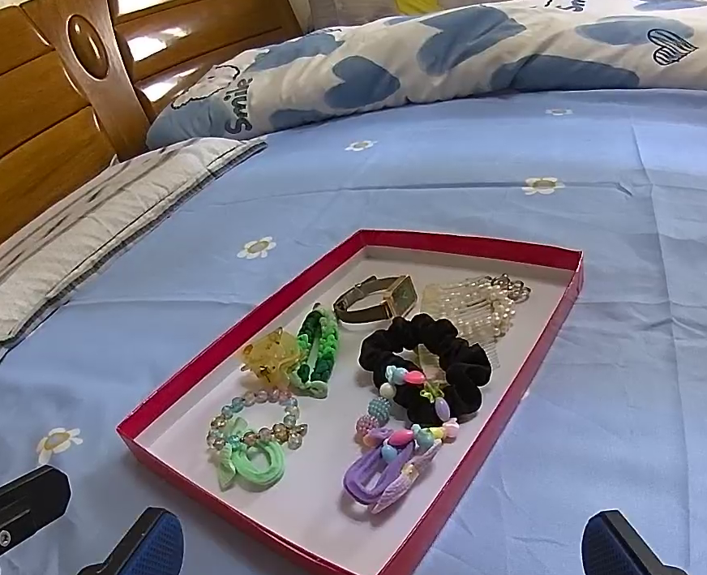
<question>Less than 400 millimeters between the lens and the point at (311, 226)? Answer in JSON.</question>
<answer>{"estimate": false}</answer>
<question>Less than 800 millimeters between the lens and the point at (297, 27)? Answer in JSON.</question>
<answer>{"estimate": false}</answer>
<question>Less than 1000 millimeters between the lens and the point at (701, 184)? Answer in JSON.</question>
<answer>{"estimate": true}</answer>
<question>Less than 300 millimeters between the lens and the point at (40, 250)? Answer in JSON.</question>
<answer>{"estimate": false}</answer>
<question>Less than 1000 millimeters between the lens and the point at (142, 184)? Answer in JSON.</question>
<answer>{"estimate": true}</answer>
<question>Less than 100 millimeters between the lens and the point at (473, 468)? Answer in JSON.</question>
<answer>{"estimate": false}</answer>
